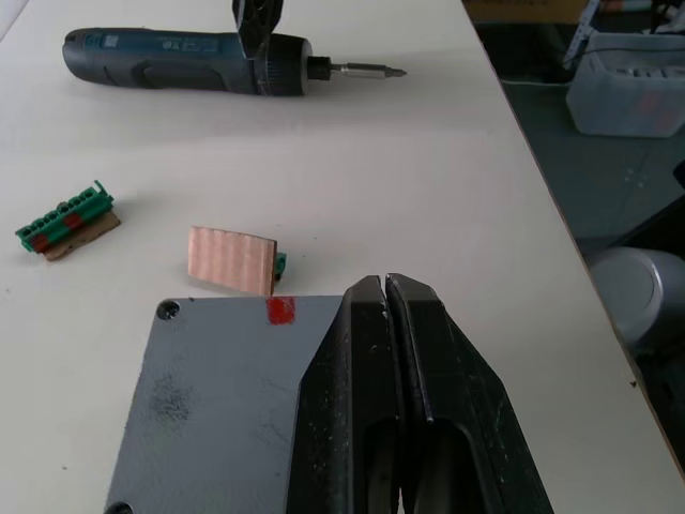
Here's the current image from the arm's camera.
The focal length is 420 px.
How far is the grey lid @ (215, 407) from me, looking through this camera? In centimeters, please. 12.4 cm.
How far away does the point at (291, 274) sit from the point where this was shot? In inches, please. 8.7 in.
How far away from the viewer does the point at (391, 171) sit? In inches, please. 10.3 in.
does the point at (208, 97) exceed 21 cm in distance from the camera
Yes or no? Yes.
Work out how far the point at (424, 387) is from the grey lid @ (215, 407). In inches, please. 3.3 in.
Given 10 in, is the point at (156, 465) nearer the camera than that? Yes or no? Yes.
